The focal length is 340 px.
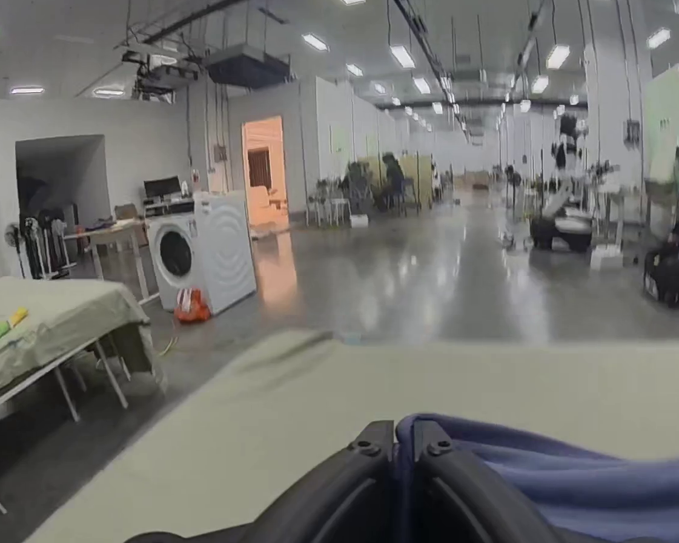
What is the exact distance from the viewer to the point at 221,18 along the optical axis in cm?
630.7

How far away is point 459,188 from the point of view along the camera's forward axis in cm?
725.4

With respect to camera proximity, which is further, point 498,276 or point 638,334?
point 498,276

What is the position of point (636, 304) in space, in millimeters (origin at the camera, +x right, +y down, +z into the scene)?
(2068, 229, 1787)

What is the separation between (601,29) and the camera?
3675 millimetres

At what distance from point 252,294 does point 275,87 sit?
230.76 inches

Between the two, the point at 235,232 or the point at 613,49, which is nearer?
the point at 235,232

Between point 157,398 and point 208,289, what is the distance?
1018 millimetres

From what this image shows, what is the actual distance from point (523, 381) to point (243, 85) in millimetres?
7803

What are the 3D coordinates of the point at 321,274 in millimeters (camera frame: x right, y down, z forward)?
(-180, 29, 3384)

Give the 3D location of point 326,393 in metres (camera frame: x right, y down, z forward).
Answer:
(-0.032, 0.243, 0.662)

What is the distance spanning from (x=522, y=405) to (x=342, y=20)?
8.91m

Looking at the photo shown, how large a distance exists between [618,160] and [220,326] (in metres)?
6.10

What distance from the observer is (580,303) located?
1.98 metres

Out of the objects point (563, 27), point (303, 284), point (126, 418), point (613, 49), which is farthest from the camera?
point (563, 27)

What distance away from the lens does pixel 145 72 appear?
5.54 meters

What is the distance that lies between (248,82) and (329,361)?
7407 millimetres

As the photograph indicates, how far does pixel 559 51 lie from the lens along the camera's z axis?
5050 mm

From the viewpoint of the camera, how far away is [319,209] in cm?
667.6

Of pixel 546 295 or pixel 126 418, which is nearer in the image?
pixel 126 418

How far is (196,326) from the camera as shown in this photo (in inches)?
89.38

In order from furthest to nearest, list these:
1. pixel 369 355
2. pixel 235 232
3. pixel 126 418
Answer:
pixel 235 232 > pixel 126 418 > pixel 369 355

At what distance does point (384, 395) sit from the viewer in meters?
0.63
